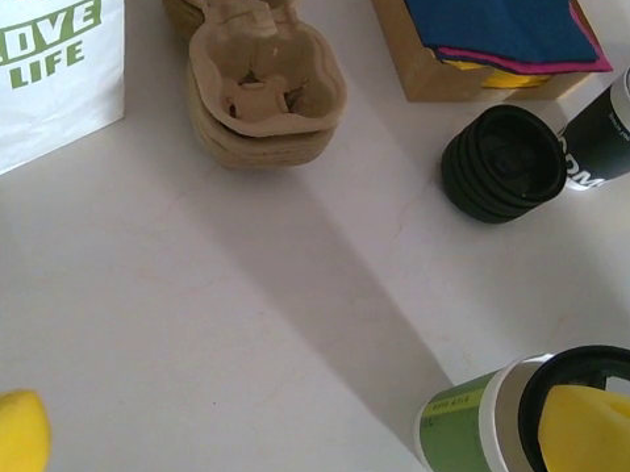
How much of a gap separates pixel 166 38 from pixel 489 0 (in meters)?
0.300

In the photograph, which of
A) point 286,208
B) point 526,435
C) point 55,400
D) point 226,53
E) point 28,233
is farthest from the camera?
point 286,208

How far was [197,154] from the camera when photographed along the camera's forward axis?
40.4 cm

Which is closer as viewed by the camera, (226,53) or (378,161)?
(226,53)

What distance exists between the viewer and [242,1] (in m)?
0.375

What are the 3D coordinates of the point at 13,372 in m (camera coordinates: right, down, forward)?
(-0.186, 0.084, 0.308)

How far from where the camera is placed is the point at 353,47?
503 millimetres

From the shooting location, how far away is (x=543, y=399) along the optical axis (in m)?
0.282

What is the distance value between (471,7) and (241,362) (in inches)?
14.57

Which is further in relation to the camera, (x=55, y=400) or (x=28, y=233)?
(x=28, y=233)

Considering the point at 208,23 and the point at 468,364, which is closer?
the point at 208,23

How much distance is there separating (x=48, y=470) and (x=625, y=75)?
1.705ft

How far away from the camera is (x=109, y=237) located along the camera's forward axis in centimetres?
35.8

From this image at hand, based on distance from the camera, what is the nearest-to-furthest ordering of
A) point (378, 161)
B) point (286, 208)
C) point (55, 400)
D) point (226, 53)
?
point (55, 400)
point (226, 53)
point (286, 208)
point (378, 161)

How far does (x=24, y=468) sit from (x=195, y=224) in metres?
0.304

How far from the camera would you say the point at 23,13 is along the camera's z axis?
0.243 metres

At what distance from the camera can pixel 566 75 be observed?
0.525 metres

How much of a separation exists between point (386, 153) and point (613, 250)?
24.8cm

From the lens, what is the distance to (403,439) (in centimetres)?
37.7

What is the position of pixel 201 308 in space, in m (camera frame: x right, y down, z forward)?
(-0.080, 0.051, 0.362)

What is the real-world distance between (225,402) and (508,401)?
175mm

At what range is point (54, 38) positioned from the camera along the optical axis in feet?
0.885

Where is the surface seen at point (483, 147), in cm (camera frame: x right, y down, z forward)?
(13.5, -7.1, 42.3)
